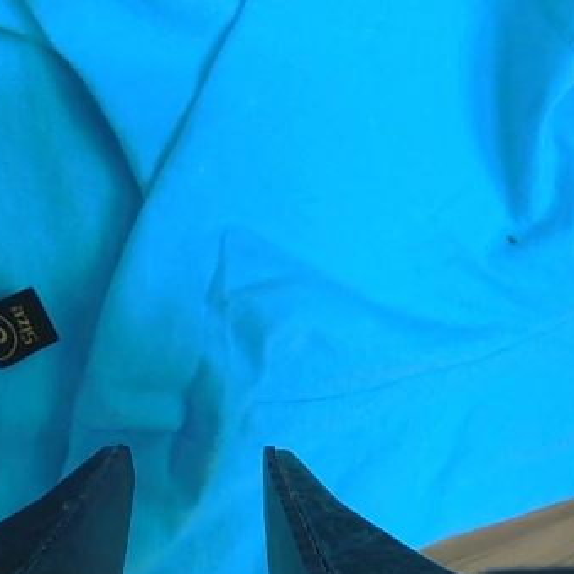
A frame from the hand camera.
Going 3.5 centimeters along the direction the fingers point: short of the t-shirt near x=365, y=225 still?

Yes.

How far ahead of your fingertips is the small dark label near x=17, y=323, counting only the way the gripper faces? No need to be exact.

3 centimeters ahead.

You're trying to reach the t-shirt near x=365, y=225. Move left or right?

Right, that's it.

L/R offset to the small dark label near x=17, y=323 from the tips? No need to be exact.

For the small dark label near x=17, y=323: 4 centimeters left.

